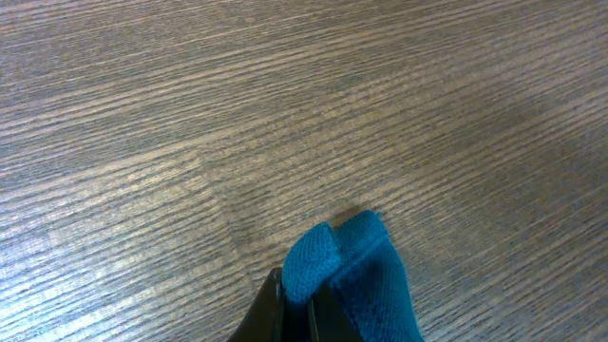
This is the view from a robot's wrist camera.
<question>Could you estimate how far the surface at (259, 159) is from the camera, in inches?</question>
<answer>4.5 inches.</answer>
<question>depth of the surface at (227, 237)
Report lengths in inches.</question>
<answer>4.1 inches.</answer>
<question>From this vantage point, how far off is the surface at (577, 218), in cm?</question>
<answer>12.4 centimetres.</answer>
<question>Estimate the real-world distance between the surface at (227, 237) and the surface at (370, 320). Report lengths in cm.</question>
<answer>5.4 centimetres.</answer>
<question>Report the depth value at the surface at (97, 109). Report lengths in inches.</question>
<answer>4.4 inches.</answer>
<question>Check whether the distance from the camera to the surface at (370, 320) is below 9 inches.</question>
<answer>Yes.</answer>
